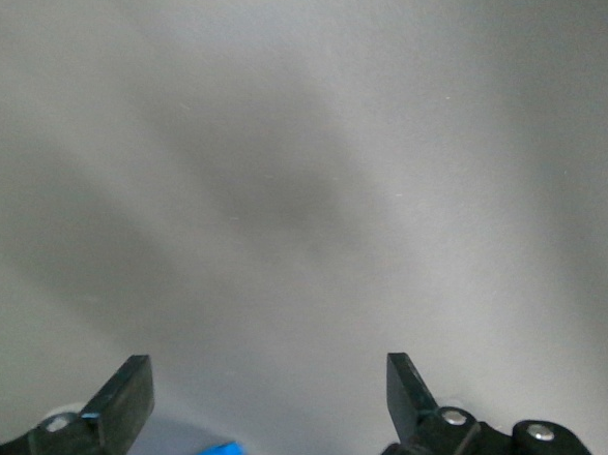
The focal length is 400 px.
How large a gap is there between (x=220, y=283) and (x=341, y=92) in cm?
19.5

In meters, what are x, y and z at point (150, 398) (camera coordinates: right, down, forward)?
(-0.057, 0.064, 0.148)

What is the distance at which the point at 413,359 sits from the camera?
0.420m

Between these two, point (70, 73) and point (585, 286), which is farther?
point (585, 286)

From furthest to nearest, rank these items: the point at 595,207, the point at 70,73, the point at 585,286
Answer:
the point at 585,286 → the point at 595,207 → the point at 70,73

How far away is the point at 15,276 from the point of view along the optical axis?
1.146ft

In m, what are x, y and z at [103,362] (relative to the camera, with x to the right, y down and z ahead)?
(-0.206, 0.139, 0.405)

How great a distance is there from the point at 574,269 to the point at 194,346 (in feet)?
1.210

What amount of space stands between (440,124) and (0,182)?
0.340 m

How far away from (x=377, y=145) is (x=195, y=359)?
27.9 centimetres

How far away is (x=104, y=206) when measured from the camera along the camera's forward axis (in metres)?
0.319

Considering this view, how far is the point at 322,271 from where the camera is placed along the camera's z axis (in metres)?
0.360

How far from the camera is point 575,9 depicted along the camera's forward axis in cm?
26.3

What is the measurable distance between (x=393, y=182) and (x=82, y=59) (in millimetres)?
239

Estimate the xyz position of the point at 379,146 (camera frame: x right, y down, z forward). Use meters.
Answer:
(0.057, -0.061, 0.304)

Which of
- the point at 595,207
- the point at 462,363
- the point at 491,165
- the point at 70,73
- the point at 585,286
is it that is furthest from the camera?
the point at 462,363

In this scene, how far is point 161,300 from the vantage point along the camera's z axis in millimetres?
369

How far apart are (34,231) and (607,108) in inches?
17.99

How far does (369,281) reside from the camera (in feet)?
1.204

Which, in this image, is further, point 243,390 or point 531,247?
point 243,390

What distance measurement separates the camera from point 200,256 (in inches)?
13.65

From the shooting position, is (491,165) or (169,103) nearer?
(169,103)

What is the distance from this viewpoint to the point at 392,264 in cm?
35.9
